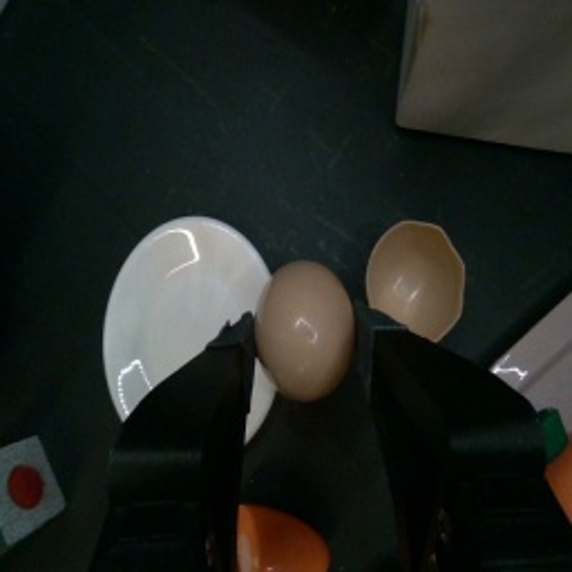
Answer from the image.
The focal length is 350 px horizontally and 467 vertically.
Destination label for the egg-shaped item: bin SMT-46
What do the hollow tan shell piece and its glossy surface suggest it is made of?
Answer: Smooth plastic
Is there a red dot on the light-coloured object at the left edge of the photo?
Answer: Yes, it has a red dot on it.
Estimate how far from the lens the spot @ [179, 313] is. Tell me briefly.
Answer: Roughly 0.197 m.
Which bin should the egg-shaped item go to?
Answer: It should go to bin SMT-46.
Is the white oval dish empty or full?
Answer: The white dish looks empty.
